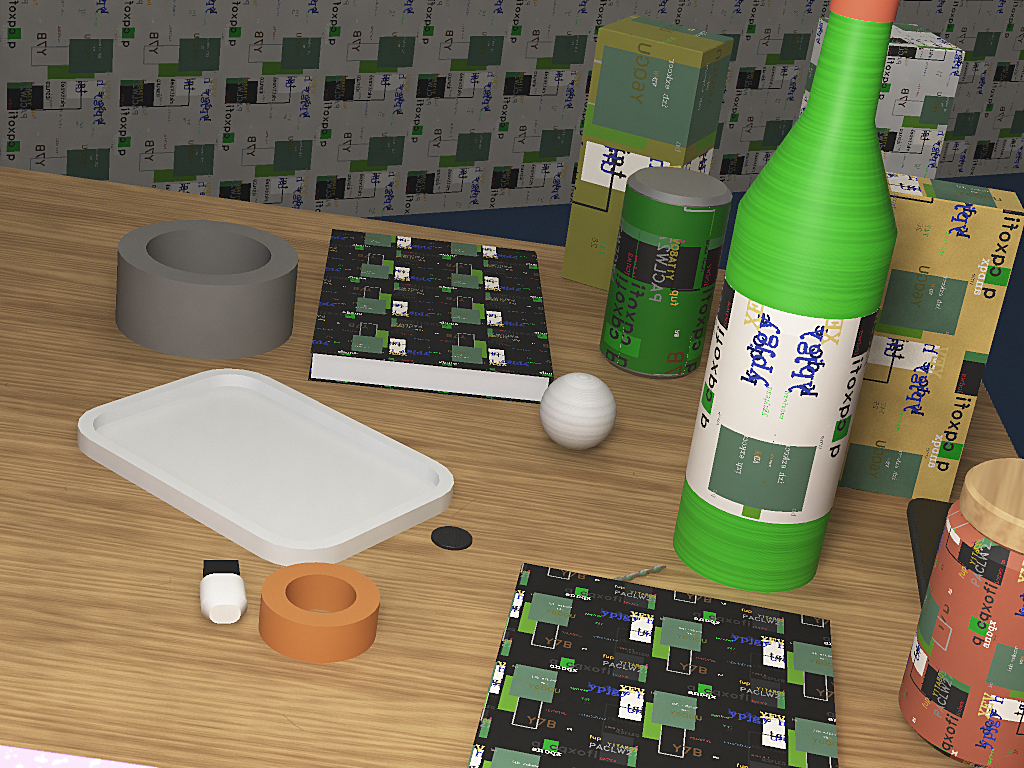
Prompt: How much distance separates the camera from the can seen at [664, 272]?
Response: About 103.4 cm.

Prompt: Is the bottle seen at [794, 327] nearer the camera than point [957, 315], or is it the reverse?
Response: I'd say the bottle seen at [794, 327].

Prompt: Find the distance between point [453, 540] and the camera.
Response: 85.0 cm from the camera.

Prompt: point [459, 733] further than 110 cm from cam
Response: No

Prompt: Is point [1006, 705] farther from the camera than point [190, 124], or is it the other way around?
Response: Point [190, 124] is more distant.

